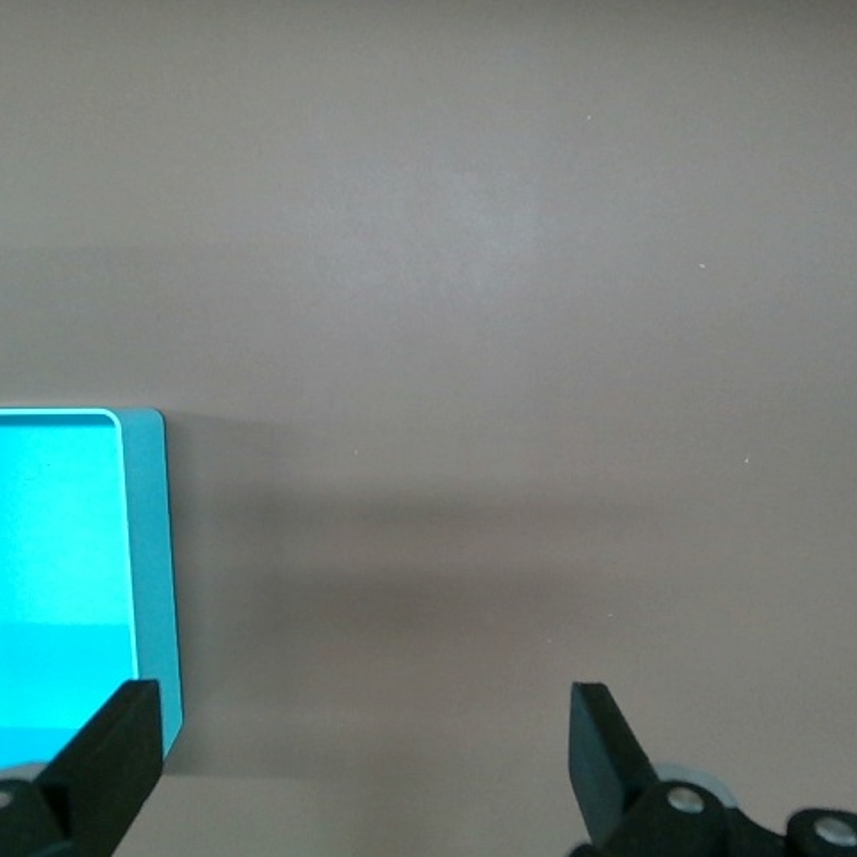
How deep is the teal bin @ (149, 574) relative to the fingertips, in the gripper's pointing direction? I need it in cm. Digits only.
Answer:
38.9
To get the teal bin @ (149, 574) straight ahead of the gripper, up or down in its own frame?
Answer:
down
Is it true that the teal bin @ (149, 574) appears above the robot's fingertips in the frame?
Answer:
yes
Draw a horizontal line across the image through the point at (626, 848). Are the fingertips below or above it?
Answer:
above
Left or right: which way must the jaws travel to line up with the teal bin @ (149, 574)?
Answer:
left
